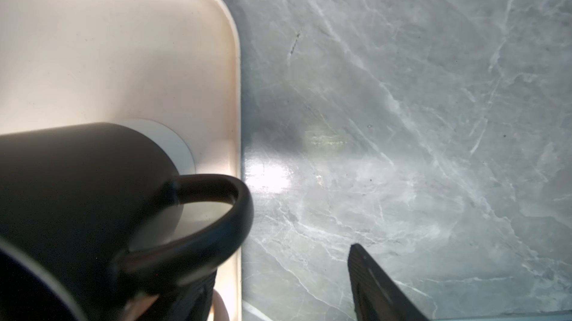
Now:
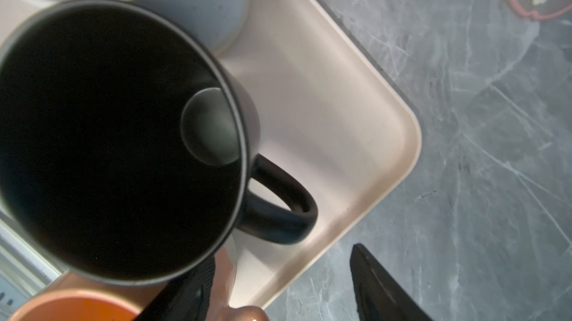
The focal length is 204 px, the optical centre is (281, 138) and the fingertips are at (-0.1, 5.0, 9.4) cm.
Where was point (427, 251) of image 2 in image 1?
[343, 98]
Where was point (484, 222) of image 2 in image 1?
[373, 18]
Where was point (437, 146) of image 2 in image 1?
out of view
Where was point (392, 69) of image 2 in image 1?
out of view
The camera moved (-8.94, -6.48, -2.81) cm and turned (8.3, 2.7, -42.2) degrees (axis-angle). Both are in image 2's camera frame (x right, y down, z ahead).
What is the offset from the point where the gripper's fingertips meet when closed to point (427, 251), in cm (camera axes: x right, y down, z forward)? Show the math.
Same point in image 1: (343, 98)
Lens distortion: small
Corrected for the turn = (343, 98) rotated by (-8.3, -2.7, 42.2) degrees = (334, 173)
Disparity in x = 334 - 427 = -93 px
Pixels from centre = 334 - 281 = 53 px
Depth = (focal length · move right - pixels from centre · move ahead) / disparity = (204 · (-8.94) - 53 · (-2.81)) / (-93) = (-1823.76 - (-148.93)) / (-93) = -1674.83 / (-93) = 18.0 cm
Right of the camera ≈ 13.0 cm
Down from the camera ≈ 9.4 cm
Offset = (right, down, depth) - fingertips = (13.0, 9.4, 18.0) - (-0.1, 5.0, 9.4) = (13.1, 4.4, 8.6) cm
If I closed now, would that point be between the fingertips? no
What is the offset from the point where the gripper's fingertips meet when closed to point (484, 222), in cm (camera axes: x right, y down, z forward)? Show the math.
Same point in image 1: (373, 18)
Lens distortion: small, but non-square pixels can throw off triangulation
Depth ≈ 17.0 cm
Right of the camera ≈ 17.0 cm
Down from the camera ≈ 6.6 cm
Offset = (right, down, depth) - fingertips = (17.0, 6.6, 17.0) - (-0.1, 5.0, 9.4) = (17.1, 1.6, 7.6) cm
If I closed now, would that point be between the fingertips? no
